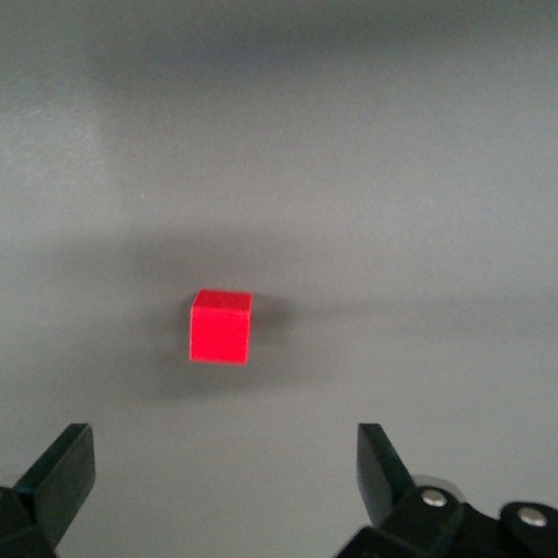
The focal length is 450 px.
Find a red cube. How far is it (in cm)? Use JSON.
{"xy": [221, 313], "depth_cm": 26.4}
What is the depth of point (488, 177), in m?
0.274
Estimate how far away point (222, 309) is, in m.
0.264
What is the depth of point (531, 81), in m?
0.258
